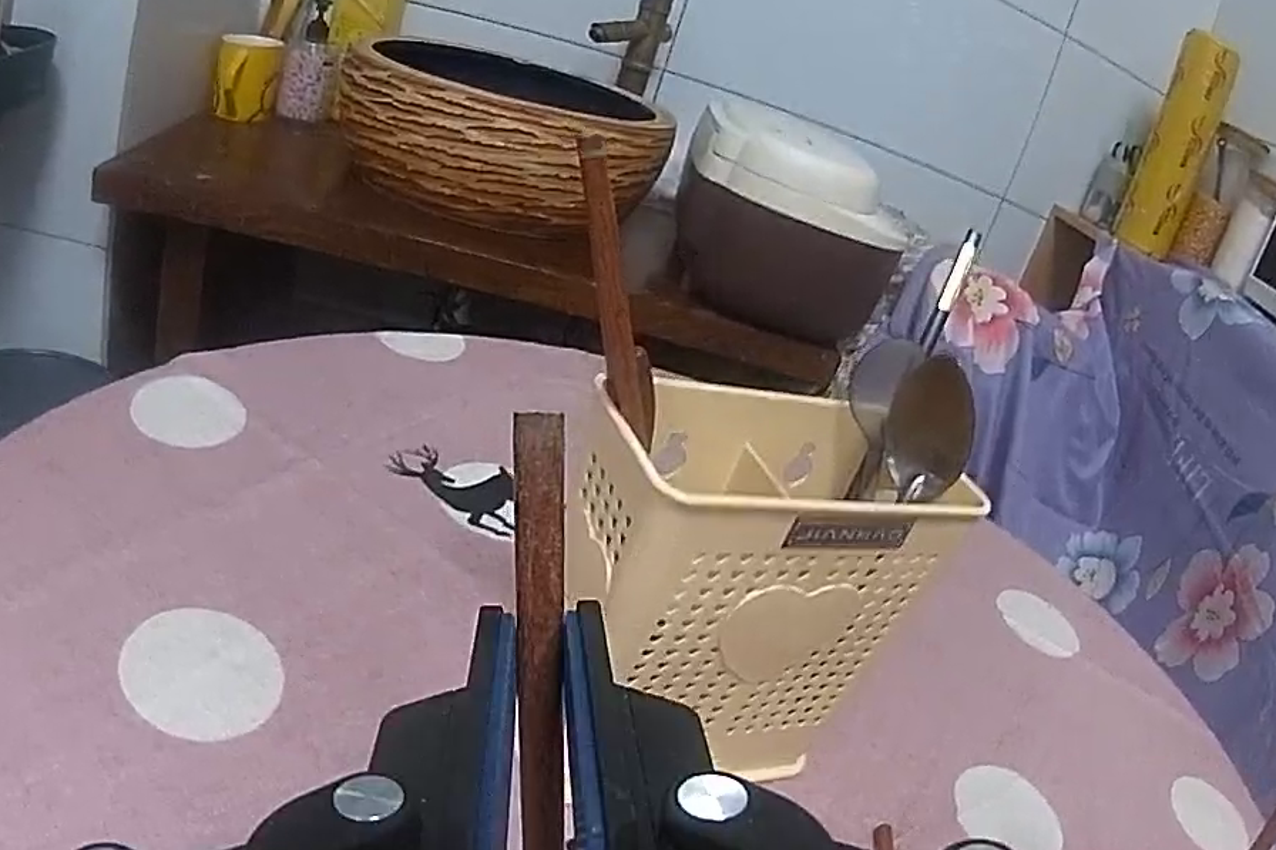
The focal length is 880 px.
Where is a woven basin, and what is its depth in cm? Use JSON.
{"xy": [504, 137], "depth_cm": 80.6}
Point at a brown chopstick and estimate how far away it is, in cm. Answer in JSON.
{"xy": [540, 536], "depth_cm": 12.0}
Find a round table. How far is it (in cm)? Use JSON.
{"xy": [198, 536], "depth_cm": 39.4}
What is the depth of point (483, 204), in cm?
85.7
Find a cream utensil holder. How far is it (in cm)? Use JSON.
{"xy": [768, 578], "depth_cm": 27.1}
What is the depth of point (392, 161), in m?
0.859
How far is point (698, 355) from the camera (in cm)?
90.4
